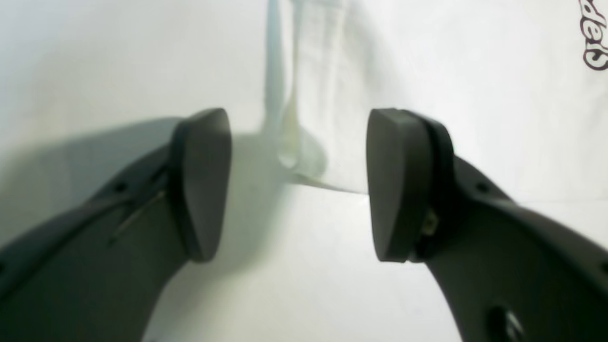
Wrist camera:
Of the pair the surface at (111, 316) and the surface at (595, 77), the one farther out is the surface at (595, 77).
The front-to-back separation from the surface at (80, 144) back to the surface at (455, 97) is 7.1 cm.
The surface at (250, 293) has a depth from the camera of 12.2 cm.
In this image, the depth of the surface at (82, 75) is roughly 10.5 cm.
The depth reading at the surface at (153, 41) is 11.4 cm.
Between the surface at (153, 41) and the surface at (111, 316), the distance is 8.3 cm.
